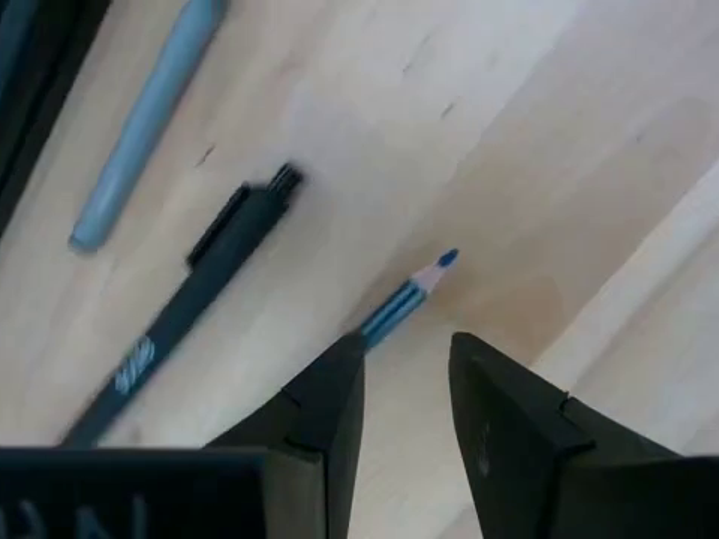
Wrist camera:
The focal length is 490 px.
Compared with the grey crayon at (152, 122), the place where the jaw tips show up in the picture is lower.
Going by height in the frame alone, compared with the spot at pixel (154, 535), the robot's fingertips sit higher.
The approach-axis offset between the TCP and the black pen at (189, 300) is 2.7 centimeters.
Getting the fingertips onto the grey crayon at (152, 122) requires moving 6.6 centimeters to the left, 5.0 centimeters up and 3.5 centimeters forward.
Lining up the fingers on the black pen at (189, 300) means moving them 5.9 centimeters to the left and 0.3 centimeters up.
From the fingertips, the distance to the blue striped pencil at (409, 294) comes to 2.3 centimeters.
